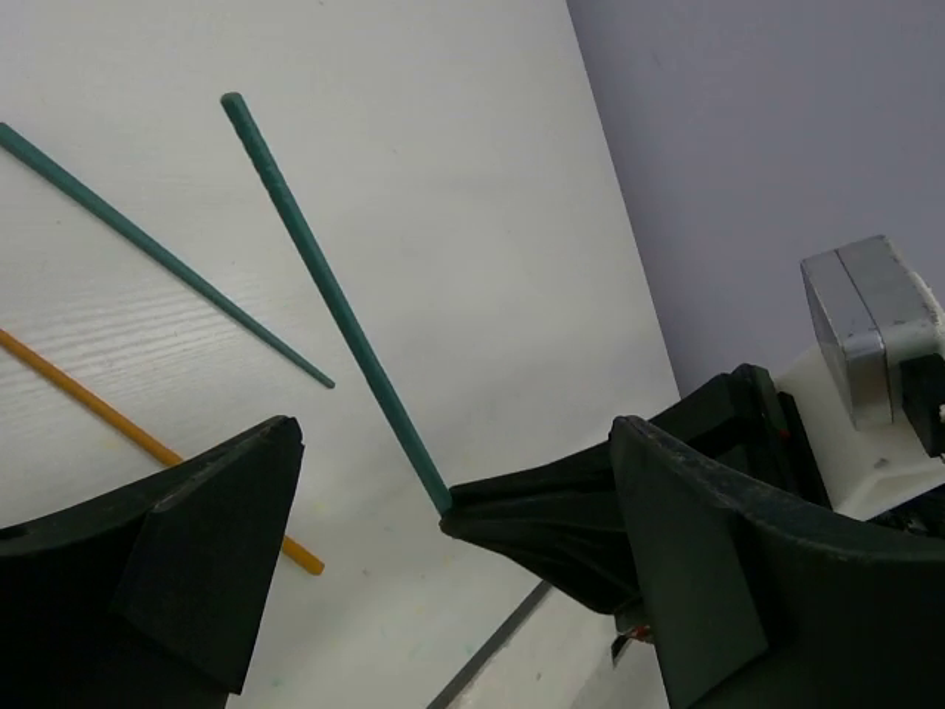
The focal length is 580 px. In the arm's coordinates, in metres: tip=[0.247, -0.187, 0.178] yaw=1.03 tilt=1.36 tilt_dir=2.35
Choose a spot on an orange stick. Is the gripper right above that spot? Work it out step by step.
Orange stick: pixel (163, 454)
Where the gripper would land: (169, 489)
Gap right in the image: about -0.007 m
Gap up in the image: about 0.015 m
Image right, in the arm's axes = (cos(yaw), sin(yaw)) = (cos(1.03), sin(1.03)) = (0.515, 0.857)
Image up, in the arm's axes = (-sin(yaw), cos(yaw)) = (-0.857, 0.515)
Move = gap right * image right + gap up * image up = -0.007 * (0.515, 0.857) + 0.015 * (-0.857, 0.515) = (-0.016, 0.002) m
Goal = tip + move = (0.247, -0.187) + (-0.016, 0.002) = (0.231, -0.185) m
Length of the move = sqrt((-0.016)^2 + 0.002^2) = 0.016 m
Lined up (within 0.02 m)? 0.016 < 0.02, so yes
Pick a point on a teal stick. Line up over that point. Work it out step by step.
Teal stick: pixel (110, 214)
Where the gripper would land: (169, 489)
Gap right in the image: about -0.050 m
Gap up in the image: about 0.115 m
Image right, in the arm's axes = (cos(yaw), sin(yaw)) = (cos(1.03), sin(1.03)) = (0.515, 0.857)
Image up, in the arm's axes = (-sin(yaw), cos(yaw)) = (-0.857, 0.515)
Move = gap right * image right + gap up * image up = -0.050 * (0.515, 0.857) + 0.115 * (-0.857, 0.515) = (-0.124, 0.016) m
Goal = tip + move = (0.247, -0.187) + (-0.124, 0.016) = (0.123, -0.171) m
Length of the move = sqrt((-0.124)^2 + 0.016^2) = 0.125 m
Lined up before the move (within 0.02 m)? 0.125 >= 0.02, so no
